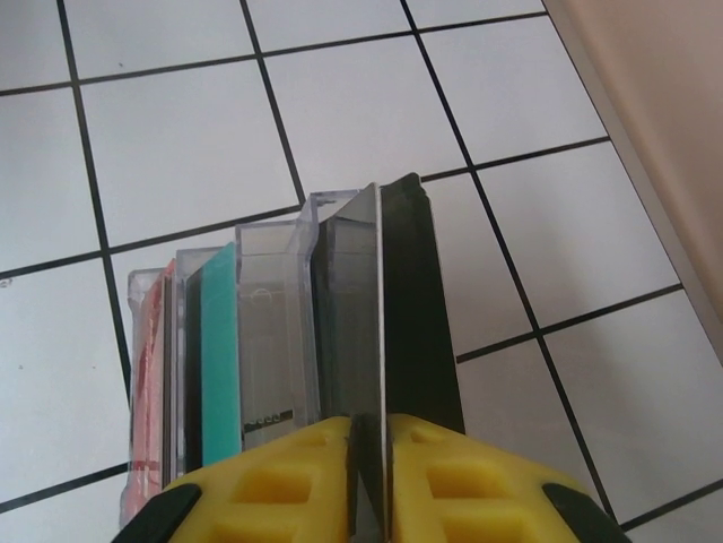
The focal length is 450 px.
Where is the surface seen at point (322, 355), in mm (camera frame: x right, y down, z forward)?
(-11, 23, 132)

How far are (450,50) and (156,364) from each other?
0.25 metres

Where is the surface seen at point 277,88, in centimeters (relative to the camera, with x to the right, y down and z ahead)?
(-4.8, -10.7, 25.4)

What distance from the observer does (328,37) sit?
10.60 inches

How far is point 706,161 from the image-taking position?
25.2 centimetres

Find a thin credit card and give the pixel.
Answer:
(376, 306)

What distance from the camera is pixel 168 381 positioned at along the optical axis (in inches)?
6.05

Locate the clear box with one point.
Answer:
(271, 328)

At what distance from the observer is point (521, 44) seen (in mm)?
289

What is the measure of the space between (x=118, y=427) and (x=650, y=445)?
25.8cm

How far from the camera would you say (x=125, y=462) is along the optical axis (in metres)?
0.19

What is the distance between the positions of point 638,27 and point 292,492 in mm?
329

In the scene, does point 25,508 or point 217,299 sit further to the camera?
point 25,508

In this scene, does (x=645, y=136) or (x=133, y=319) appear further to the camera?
(x=645, y=136)

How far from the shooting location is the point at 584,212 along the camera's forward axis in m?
0.26

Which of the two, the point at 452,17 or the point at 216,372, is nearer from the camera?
the point at 216,372

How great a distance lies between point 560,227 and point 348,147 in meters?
0.13

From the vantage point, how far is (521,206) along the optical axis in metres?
0.26

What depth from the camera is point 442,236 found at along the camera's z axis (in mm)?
243
